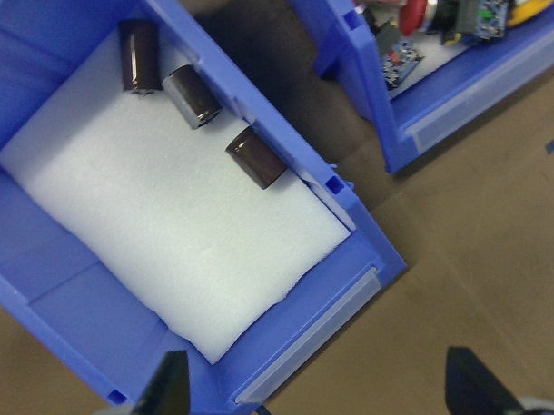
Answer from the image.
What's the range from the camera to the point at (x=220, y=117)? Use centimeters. around 35.4 cm
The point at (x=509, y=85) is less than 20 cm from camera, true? no
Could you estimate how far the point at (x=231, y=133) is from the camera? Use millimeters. around 357 mm
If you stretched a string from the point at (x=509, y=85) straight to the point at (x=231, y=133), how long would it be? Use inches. around 8.8 in
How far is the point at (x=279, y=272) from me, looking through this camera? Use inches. around 14.6 in
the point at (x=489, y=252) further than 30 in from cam no
